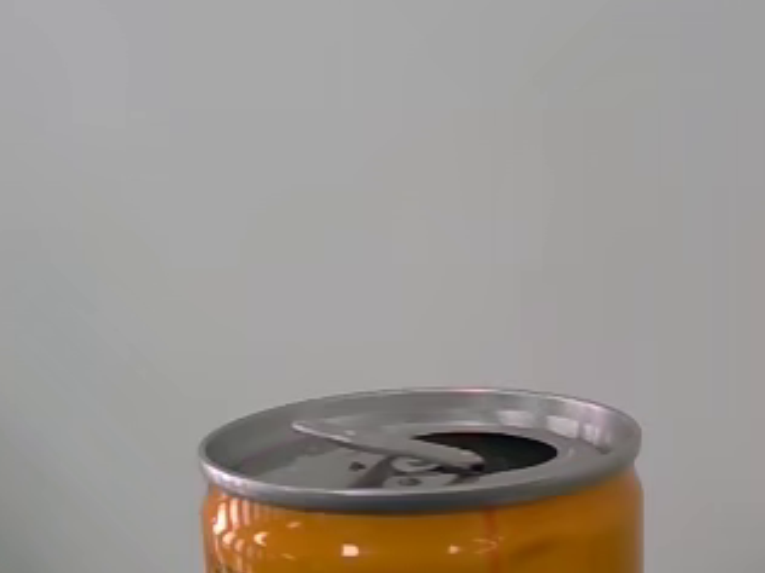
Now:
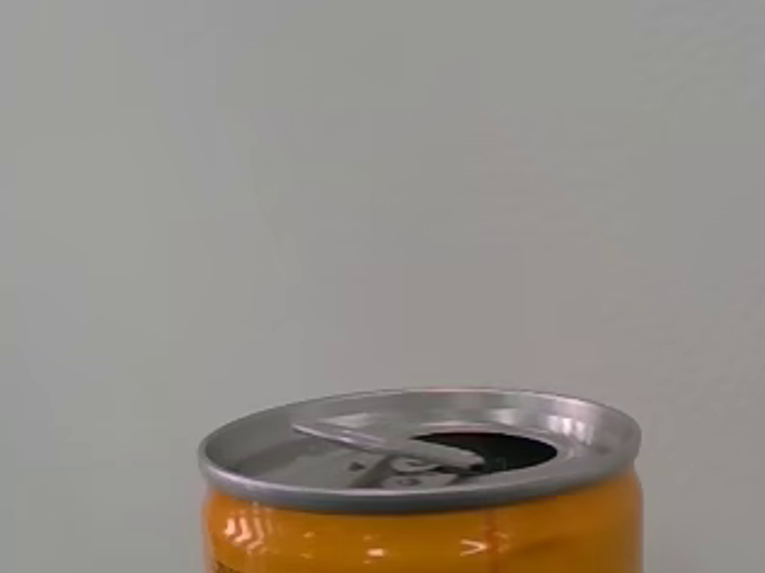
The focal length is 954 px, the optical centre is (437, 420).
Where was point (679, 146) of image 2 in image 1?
out of view
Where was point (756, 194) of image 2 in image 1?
out of view
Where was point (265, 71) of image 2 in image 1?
[532, 127]
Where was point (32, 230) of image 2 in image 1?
[340, 285]
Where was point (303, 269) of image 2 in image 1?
[582, 283]
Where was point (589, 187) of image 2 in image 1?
out of view
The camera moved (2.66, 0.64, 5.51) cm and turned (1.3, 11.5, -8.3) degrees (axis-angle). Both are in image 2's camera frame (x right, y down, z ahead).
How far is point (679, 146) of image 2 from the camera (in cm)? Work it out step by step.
Match in image 1: out of view, so can't triangulate
Estimated depth ~ 20.2 cm
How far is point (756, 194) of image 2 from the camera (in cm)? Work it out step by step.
Match in image 1: out of view, so can't triangulate
Estimated depth ~ 19.7 cm
